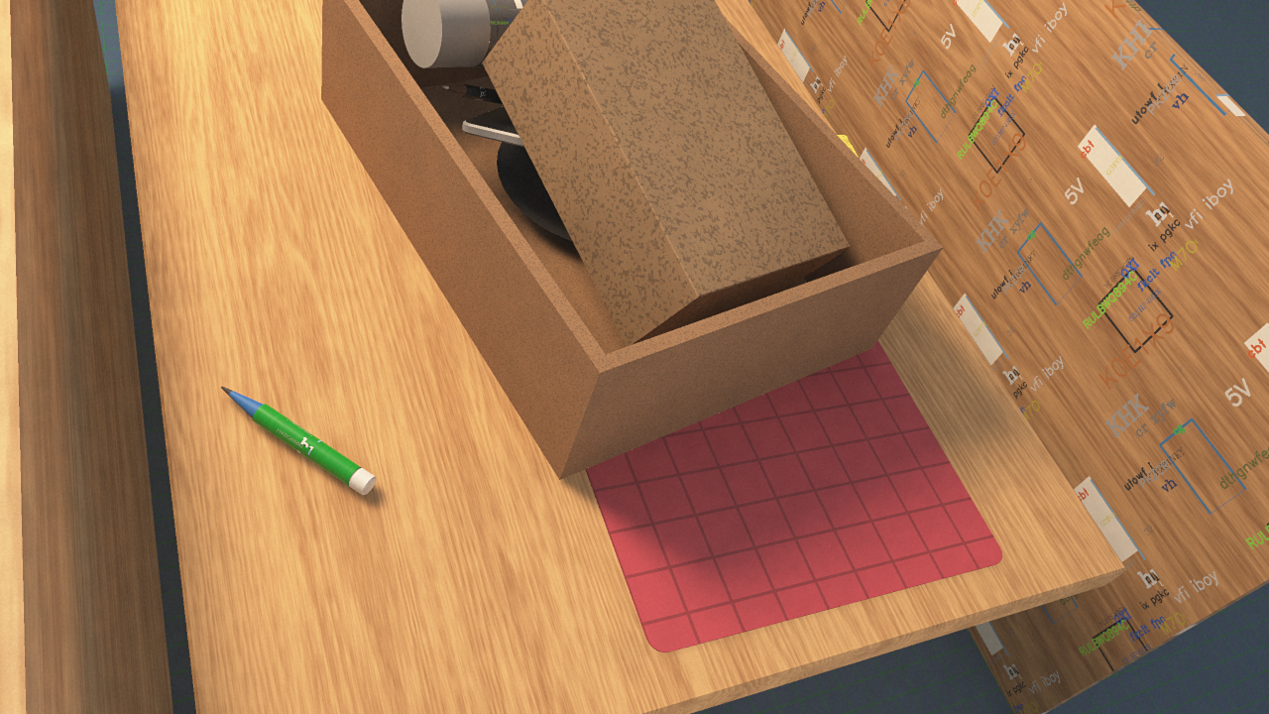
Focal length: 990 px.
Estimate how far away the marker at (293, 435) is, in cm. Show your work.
Actual size: about 11.9 cm
Endpoints: (221, 387), (371, 487)
Size in the image = sqrt((371 - 221)^2 + (487 - 387)^2) = 180 px
Depth = focal length * actual size / size in the image = 990 * 11.9 / 180 = 65.5 cm
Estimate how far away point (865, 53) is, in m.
1.450
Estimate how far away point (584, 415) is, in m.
0.597
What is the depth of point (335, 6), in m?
0.733
